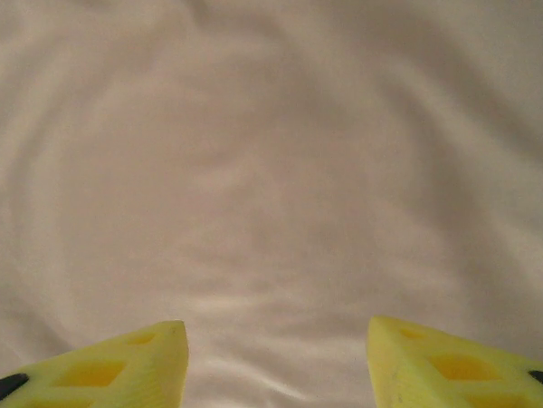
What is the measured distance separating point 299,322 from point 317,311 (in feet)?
0.04

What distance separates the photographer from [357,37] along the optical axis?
0.12 m

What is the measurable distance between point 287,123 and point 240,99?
23mm

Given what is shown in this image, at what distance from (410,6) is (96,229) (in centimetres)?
17.9

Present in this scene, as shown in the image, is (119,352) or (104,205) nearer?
(119,352)

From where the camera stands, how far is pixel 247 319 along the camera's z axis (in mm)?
168

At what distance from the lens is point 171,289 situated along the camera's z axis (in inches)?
7.11

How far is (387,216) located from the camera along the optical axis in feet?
0.44

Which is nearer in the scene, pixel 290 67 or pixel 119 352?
pixel 119 352

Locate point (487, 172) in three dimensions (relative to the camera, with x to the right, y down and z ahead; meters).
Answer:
(0.073, -0.011, 0.119)

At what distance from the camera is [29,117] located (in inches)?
7.57

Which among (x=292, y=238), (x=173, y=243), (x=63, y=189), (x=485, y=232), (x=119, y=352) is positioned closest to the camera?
(x=119, y=352)

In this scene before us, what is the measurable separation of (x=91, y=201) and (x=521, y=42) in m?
0.20

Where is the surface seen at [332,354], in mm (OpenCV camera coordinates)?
(27, 66, 155)

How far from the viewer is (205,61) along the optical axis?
0.483ft

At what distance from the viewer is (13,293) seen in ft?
0.76

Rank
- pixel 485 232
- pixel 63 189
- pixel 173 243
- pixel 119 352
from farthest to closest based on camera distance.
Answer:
pixel 63 189 → pixel 173 243 → pixel 485 232 → pixel 119 352

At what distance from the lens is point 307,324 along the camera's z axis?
156 millimetres

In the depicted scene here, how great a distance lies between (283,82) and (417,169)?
6.0cm

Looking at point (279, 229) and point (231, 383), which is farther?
point (231, 383)

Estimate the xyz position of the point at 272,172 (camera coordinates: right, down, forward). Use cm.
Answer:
(0.1, -1.3, 14.7)

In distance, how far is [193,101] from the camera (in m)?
0.15

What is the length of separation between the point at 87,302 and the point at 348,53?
193mm
